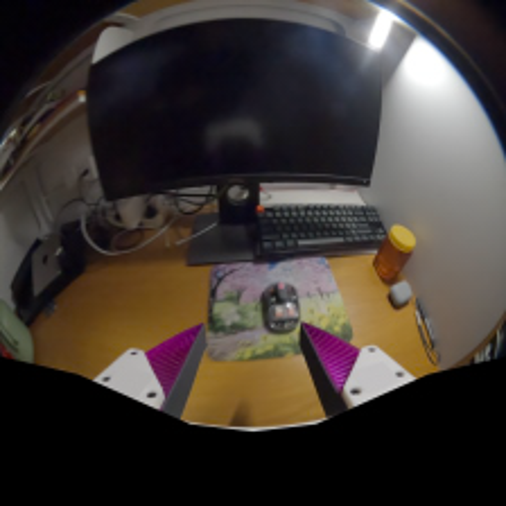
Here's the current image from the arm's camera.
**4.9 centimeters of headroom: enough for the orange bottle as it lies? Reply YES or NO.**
NO.

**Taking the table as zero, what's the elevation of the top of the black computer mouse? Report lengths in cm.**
Measured up from the table, the highest point of the black computer mouse is at 4.1 centimeters.

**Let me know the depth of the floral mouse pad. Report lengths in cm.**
From the lens, the floral mouse pad is about 35.1 centimeters away.

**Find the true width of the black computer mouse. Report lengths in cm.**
The width of the black computer mouse is 6.3 centimeters.

